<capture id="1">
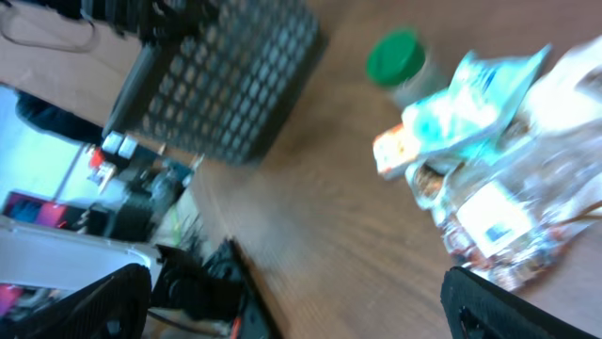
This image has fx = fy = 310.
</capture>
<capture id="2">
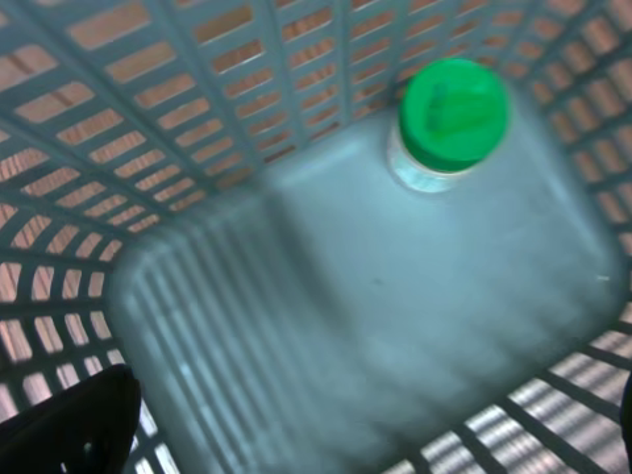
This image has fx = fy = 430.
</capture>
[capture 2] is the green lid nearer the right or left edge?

right

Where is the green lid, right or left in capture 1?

right

